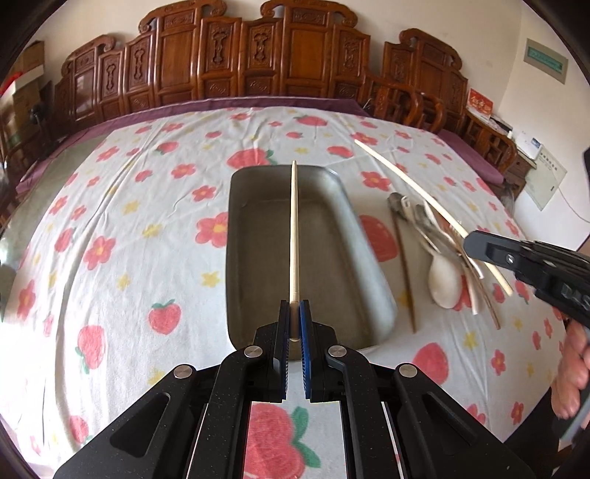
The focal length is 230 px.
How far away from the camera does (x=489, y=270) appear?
259 millimetres

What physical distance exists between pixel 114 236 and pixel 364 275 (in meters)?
0.307

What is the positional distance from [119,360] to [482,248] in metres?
0.311

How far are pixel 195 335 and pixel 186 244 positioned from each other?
0.346 ft

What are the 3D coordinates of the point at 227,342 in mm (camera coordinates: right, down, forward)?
(-58, 79, 178)

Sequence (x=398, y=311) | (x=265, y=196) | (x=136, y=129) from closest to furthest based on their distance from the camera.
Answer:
(x=398, y=311)
(x=265, y=196)
(x=136, y=129)

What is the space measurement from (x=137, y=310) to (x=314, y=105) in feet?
3.475

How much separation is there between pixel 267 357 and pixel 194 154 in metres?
0.385

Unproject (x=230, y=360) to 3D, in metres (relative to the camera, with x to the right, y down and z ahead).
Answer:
(-0.022, 0.038, 0.071)

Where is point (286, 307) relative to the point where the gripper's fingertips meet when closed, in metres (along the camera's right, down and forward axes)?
(-0.004, -0.006, -0.017)

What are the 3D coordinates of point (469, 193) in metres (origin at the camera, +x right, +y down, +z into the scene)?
(0.398, -0.130, 0.392)

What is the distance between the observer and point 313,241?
25.4 centimetres

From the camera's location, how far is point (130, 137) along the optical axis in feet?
1.352

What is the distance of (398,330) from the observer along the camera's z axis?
19.8cm

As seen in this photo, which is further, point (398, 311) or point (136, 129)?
point (136, 129)

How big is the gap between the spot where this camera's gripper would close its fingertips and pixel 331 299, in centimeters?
9.1

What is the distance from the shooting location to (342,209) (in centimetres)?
24.0

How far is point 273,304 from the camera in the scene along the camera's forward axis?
0.204 metres

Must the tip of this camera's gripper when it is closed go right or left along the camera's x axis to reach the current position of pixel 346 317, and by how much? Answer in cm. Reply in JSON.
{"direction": "right", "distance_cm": 4.8}

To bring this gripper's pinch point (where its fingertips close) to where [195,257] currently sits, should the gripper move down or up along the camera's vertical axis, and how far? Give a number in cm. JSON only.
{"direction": "up", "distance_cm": 2.7}

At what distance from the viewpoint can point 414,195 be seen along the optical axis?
13.47 inches

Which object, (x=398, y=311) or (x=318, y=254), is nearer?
(x=398, y=311)

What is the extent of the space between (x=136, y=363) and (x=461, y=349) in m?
0.331

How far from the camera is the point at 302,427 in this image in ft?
0.457

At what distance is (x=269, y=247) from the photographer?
0.243 m

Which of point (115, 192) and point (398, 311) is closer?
point (398, 311)

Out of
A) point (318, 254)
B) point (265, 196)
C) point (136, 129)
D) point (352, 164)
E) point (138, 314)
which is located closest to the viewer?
point (138, 314)
